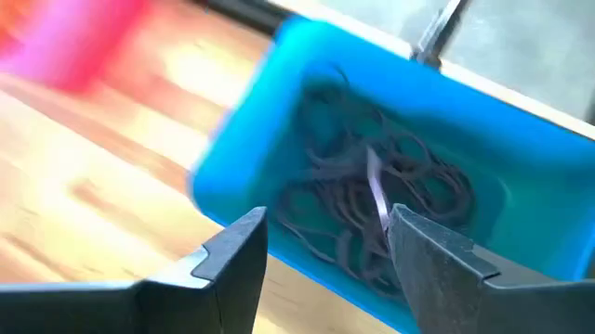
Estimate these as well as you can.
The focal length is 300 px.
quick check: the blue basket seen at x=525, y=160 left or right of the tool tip Looks like right.
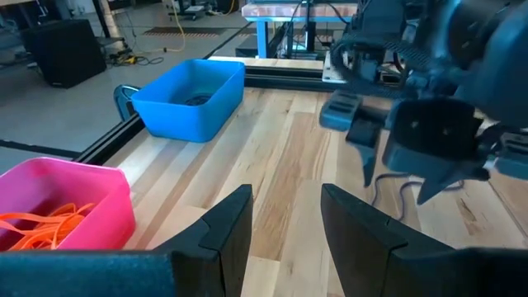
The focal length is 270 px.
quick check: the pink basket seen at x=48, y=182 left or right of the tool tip Looks like left.
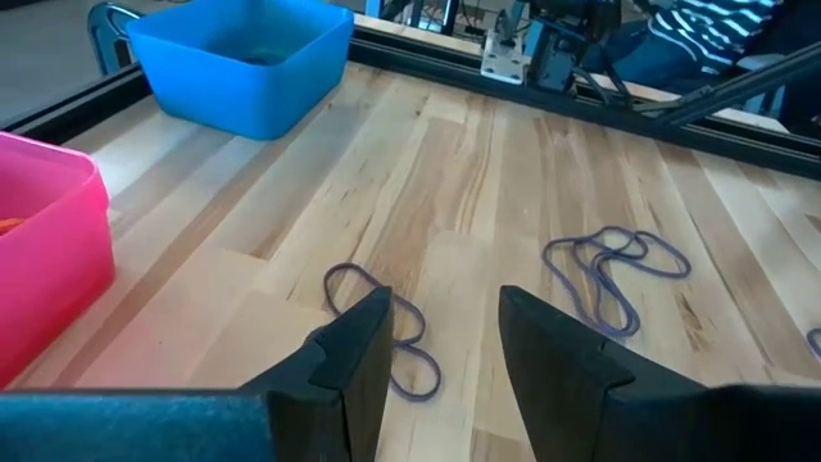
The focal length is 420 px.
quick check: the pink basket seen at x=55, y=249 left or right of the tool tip Looks like left.
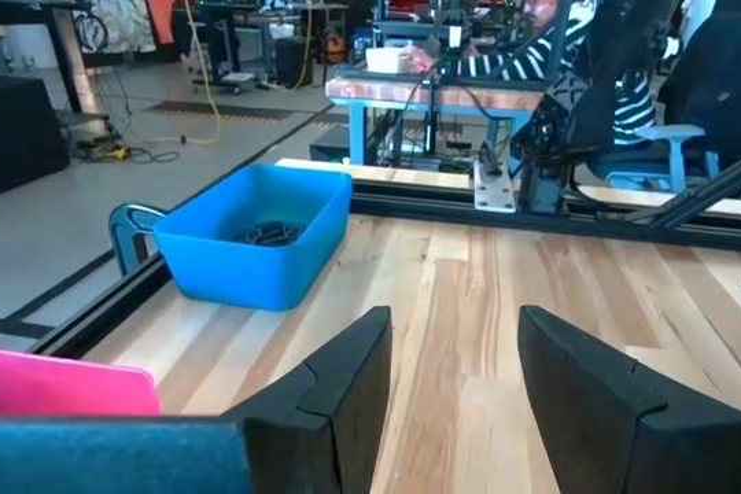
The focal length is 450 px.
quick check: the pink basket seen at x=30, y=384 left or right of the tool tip Looks like left.
